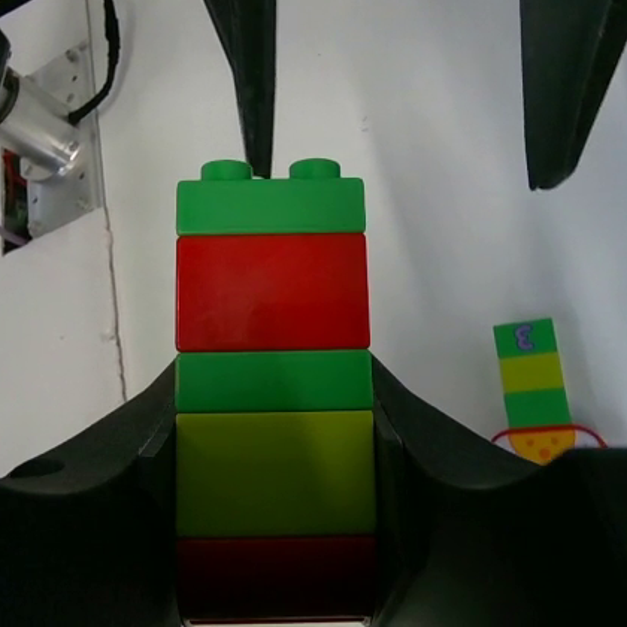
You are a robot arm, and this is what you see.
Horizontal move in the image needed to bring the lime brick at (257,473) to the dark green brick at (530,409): right.
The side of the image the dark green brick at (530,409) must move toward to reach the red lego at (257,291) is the left.
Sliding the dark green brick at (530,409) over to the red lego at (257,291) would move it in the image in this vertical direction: up.
